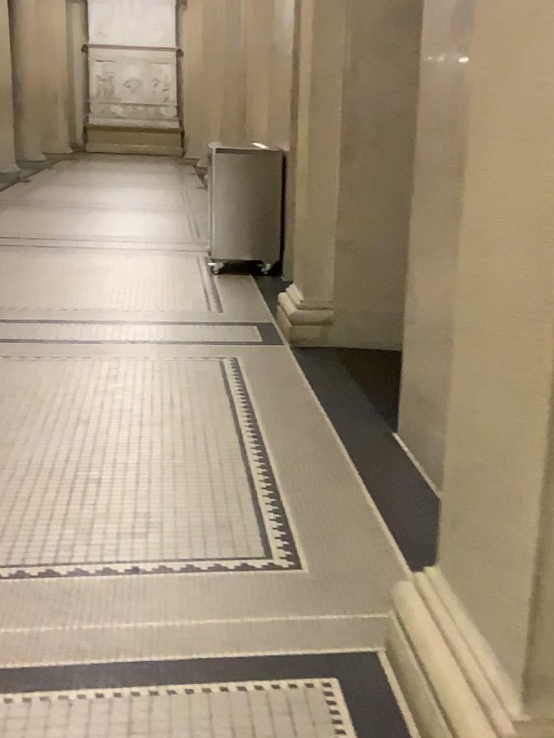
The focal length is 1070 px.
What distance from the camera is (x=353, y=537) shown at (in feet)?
11.0

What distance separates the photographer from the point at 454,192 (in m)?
3.96

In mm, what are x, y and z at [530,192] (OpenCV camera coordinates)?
(476, -332, 2011)

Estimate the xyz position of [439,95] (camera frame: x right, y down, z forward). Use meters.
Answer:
(0.61, -1.03, 4.08)

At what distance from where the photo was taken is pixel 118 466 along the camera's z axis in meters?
3.97

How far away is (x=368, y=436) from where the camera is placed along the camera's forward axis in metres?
4.41

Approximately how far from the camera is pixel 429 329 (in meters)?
4.16

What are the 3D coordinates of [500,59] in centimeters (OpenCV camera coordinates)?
(43, -59, 207)

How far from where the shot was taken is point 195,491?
12.2 feet

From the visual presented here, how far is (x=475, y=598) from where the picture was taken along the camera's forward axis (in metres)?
2.17

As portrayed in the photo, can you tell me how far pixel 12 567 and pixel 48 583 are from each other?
160mm

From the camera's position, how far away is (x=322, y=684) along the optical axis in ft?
8.16

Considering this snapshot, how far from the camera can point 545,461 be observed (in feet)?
5.92

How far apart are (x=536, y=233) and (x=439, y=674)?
3.14 ft
